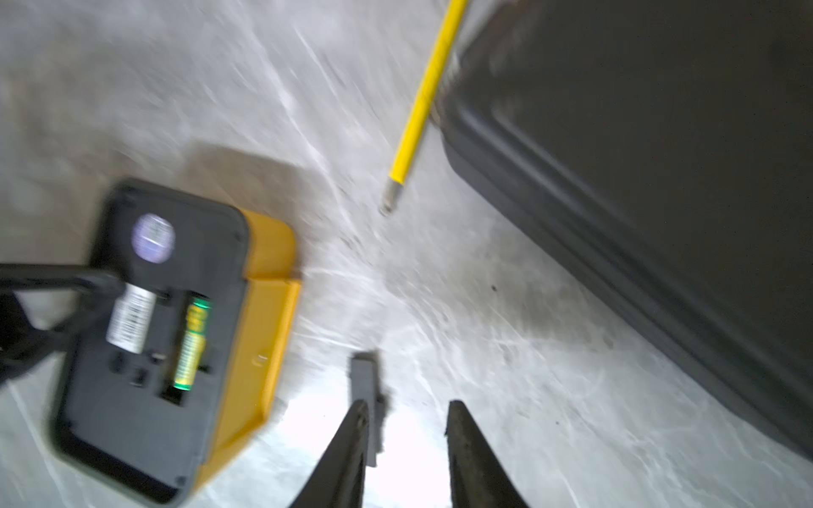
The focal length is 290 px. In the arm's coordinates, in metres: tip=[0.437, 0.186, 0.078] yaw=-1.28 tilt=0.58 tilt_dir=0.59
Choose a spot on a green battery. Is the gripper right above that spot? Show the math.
Green battery: at (193, 344)
Going straight down, the gripper lands at: (429, 360)
Error right in the image ≈ -0.121 m
Error up in the image ≈ 0.009 m
Image right, in the arm's axes = (cos(yaw), sin(yaw)) = (cos(-1.28), sin(-1.28)) = (0.287, -0.958)
Image up, in the arm's axes = (-sin(yaw), cos(yaw)) = (0.958, 0.287)
Move = error right × image right + error up × image up = -0.121 × (0.287, -0.958) + 0.009 × (0.958, 0.287) = (-0.026, 0.119) m
Target = tip + move = (0.437, 0.186) + (-0.026, 0.119) = (0.411, 0.305) m
Distance to move = √((-0.026)² + 0.119²) = 0.122 m
Lined up (within 0.02 m)? 0.122 ≥ 0.02, so no
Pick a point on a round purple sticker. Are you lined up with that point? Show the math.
Round purple sticker: at (153, 233)
Going straight down, the gripper lands at: (429, 360)
Error right in the image ≈ -0.147 m
Error up in the image ≈ 0.064 m
Image right, in the arm's axes = (cos(yaw), sin(yaw)) = (cos(-1.28), sin(-1.28)) = (0.287, -0.958)
Image up, in the arm's axes = (-sin(yaw), cos(yaw)) = (0.958, 0.287)
Move = error right × image right + error up × image up = -0.147 × (0.287, -0.958) + 0.064 × (0.958, 0.287) = (0.019, 0.159) m
Target = tip + move = (0.437, 0.186) + (0.019, 0.159) = (0.456, 0.345) m
Distance to move = √(0.019² + 0.159²) = 0.160 m
Lined up (within 0.02 m)? 0.160 ≥ 0.02, so no
